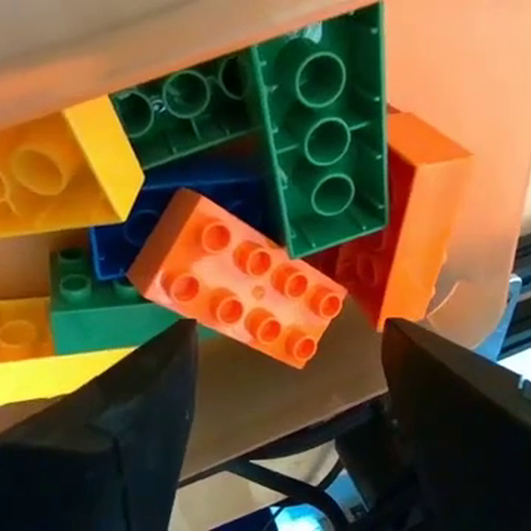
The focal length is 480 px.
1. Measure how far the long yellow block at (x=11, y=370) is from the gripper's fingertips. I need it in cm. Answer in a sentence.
The straight-line distance between the gripper tips and the long yellow block at (x=11, y=370) is 9.6 cm.
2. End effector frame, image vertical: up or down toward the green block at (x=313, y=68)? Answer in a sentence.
To aim directly at the green block at (x=313, y=68), the end effector must shift, in its own camera frame, up.
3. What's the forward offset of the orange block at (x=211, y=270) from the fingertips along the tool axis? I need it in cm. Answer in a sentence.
The forward distance from the fingertips along the tool axis to the orange block at (x=211, y=270) is 3.2 cm.
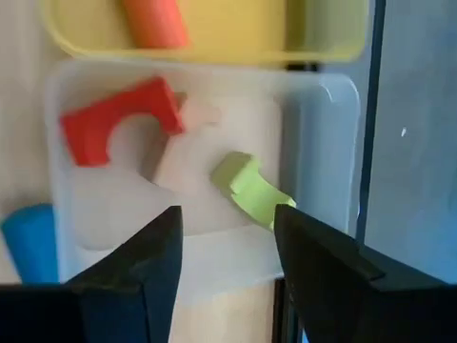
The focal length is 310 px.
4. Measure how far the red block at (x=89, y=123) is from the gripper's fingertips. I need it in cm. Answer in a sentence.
The straight-line distance between the gripper tips and the red block at (x=89, y=123) is 10.2 cm.
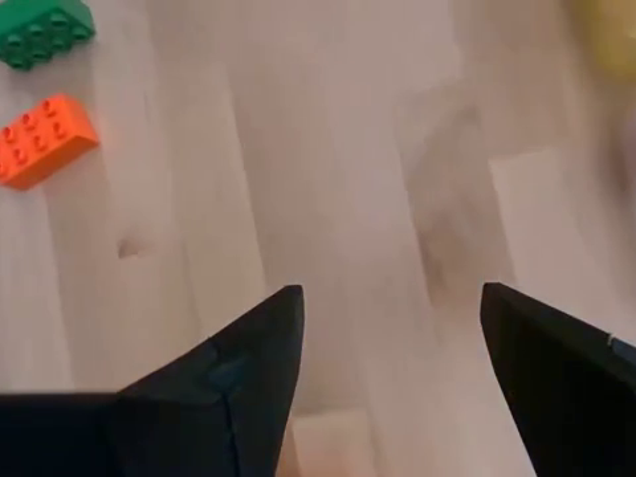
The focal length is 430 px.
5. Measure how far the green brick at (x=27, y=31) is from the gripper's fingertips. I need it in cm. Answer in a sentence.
The straight-line distance between the gripper tips and the green brick at (x=27, y=31) is 29.9 cm.
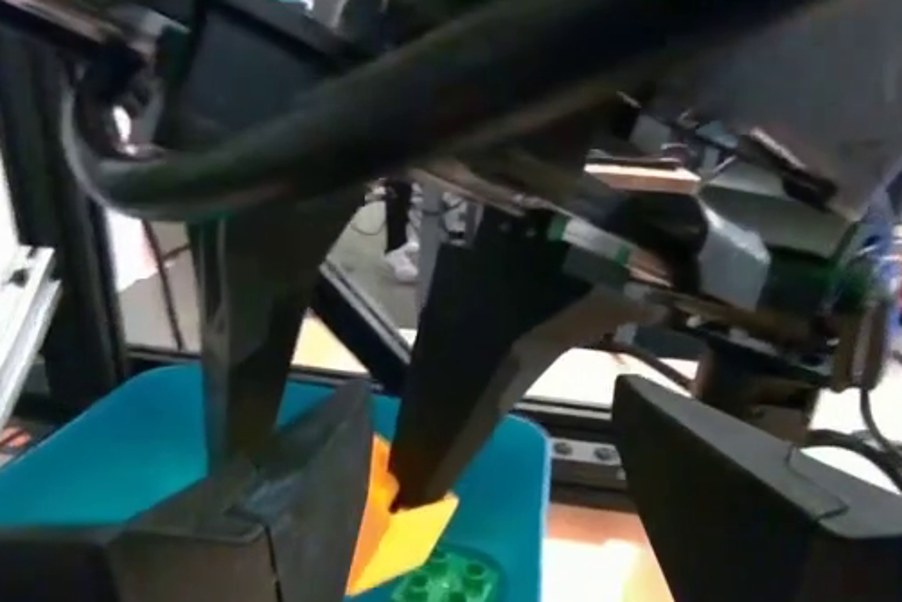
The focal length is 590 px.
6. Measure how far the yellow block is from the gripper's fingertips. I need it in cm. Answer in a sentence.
The straight-line distance between the gripper tips and the yellow block is 4.5 cm.
